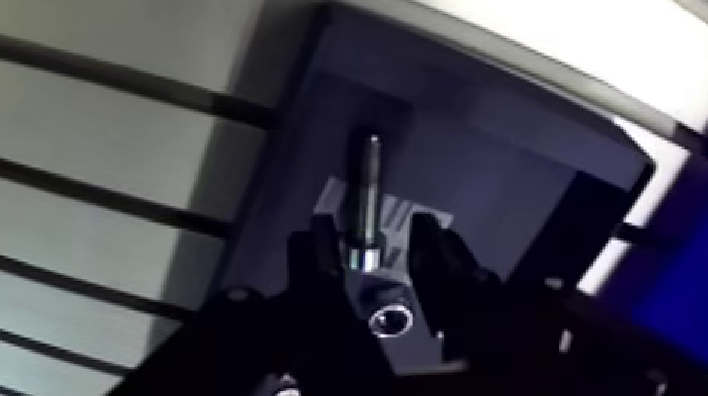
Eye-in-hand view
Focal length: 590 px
camera distance: the spot at pixel x=339, y=64 less than the black tray @ x=496, y=170?

Yes

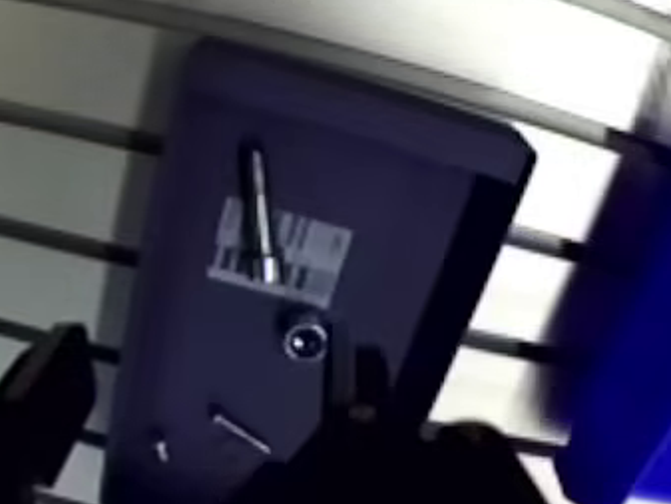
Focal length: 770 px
camera distance: the short thin screw @ x=235, y=429 less than the spot at pixel x=301, y=86?

No

